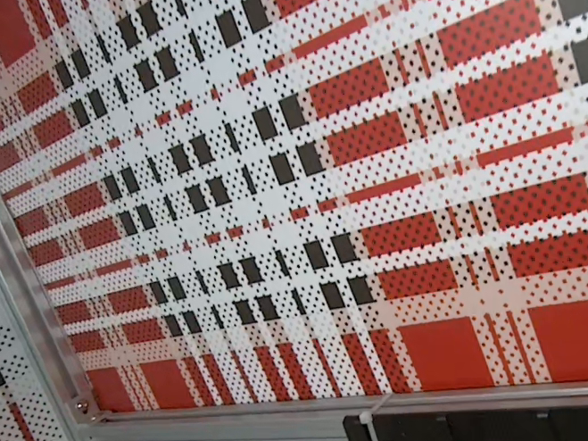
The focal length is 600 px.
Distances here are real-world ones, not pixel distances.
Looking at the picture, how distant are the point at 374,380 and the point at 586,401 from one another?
20.3 centimetres

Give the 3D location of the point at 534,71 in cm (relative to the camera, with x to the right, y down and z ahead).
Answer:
(14.0, -8.2, 32.9)

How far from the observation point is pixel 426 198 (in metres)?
0.41

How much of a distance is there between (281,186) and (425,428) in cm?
20.8

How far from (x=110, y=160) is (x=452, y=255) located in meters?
0.37

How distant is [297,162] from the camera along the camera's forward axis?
48.3 cm

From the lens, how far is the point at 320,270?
0.51 meters

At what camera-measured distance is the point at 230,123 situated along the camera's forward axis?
0.52 metres

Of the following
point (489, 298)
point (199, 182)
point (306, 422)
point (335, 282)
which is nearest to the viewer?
point (489, 298)

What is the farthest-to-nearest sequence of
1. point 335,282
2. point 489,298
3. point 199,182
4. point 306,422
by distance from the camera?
point 199,182 → point 306,422 → point 335,282 → point 489,298

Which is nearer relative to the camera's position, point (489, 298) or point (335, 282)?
point (489, 298)

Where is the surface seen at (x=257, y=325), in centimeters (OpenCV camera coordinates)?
(-2.6, 8.9, 58.4)

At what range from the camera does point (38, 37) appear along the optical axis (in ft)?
2.15

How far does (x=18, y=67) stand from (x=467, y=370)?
519 millimetres

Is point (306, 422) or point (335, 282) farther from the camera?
point (306, 422)

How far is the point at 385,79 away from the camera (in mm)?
404

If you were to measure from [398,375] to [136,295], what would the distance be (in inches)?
12.54

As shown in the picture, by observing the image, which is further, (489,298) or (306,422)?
(306,422)

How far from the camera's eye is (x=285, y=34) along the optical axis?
1.476 ft

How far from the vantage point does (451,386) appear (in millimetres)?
455

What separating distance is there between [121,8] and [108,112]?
0.316 ft

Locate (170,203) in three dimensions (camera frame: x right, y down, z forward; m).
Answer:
(-0.100, -0.015, 0.608)

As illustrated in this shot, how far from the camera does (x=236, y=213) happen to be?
55.4cm
